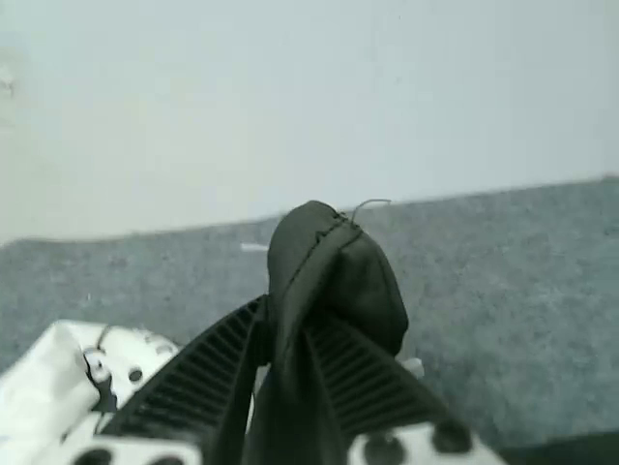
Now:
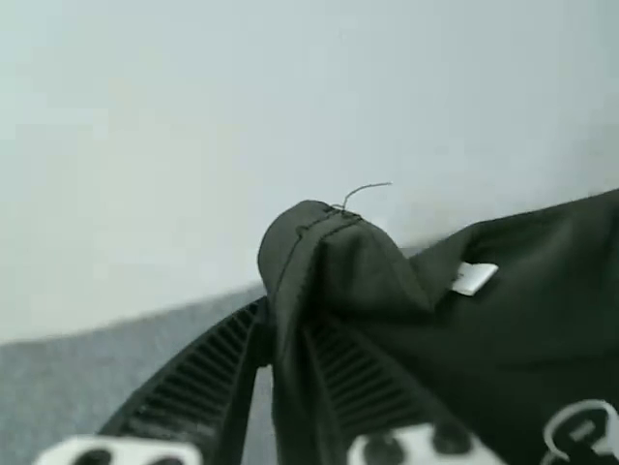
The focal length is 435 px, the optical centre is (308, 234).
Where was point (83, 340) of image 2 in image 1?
[94, 246]
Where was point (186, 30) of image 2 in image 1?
out of view
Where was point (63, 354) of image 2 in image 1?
[73, 255]
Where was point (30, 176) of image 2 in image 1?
[71, 69]
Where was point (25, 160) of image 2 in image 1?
[69, 51]
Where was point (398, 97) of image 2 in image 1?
[438, 45]
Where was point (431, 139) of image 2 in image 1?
[463, 94]
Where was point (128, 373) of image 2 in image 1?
[135, 276]
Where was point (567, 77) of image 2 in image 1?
[603, 53]
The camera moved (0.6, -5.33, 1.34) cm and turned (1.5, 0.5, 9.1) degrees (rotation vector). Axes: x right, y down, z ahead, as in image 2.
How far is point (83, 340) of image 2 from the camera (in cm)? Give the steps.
In image 1: (94, 246)
Lens distortion: small
With the camera's turn undone = (94, 246) rotated by (-1.5, -0.5, -9.1) degrees = (94, 292)
Parallax in y = 292 - 340 = -48 px
Pixels from centre = 292 - 234 = 58 px
Depth = (focal length · move down - pixels from centre · move ahead) / parallax = (435 · (-5.33) - 58 · 1.34) / (-48) = (-2318.55 - 77.72) / (-48) = -2396.27 / (-48) = 49.9 cm
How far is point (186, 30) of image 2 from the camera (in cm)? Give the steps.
In image 1: out of view, so can't triangulate
Depth ≈ 34.1 cm
